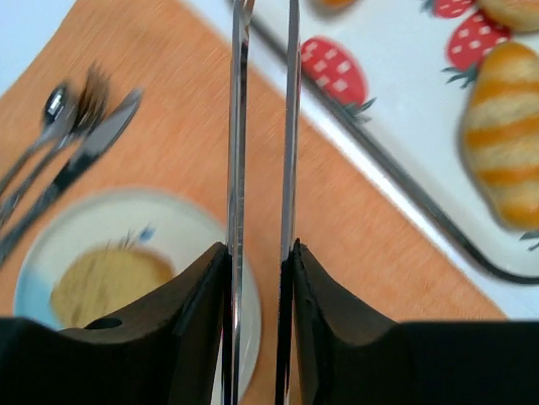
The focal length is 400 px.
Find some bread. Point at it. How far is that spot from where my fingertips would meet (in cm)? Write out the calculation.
Where the fingertips would meet: at (260, 253), depth ≈ 14.9 cm
Bread: at (511, 127), depth ≈ 25.7 cm
Forward = object depth - fingertip depth = 25.7 - 14.9 = 10.8 cm
Right of the fingertips ≈ 16.0 cm
Down from the fingertips ≈ -7.0 cm
Total distance = √(forward² + right² + down²) = √(10.8² + 16.0² + (-7.0)²) = 20.5 cm
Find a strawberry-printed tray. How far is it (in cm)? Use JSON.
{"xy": [392, 64], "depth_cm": 30.4}
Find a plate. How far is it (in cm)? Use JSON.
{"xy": [166, 223], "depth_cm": 31.7}
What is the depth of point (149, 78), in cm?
32.3
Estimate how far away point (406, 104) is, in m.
0.302
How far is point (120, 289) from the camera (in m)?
0.295
